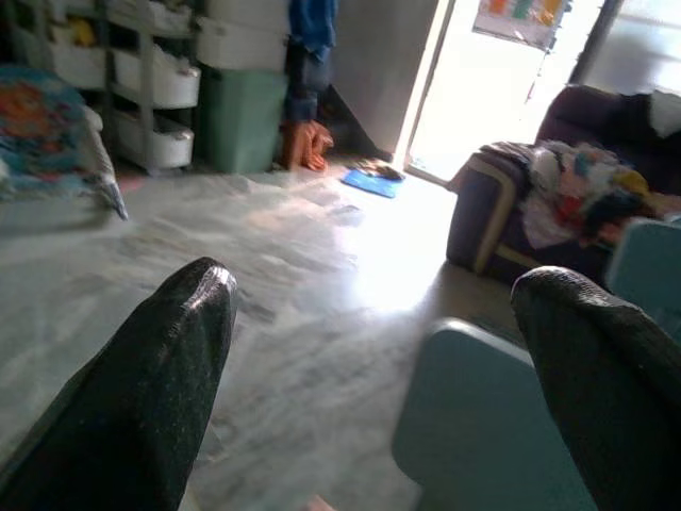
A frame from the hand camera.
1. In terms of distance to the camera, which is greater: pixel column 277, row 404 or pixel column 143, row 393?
pixel column 277, row 404
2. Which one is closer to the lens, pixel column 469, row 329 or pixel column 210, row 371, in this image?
pixel column 210, row 371
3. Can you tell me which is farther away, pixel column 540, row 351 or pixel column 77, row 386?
It would be pixel column 540, row 351.
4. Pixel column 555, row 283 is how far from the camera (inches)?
I'd estimate 3.5 inches.
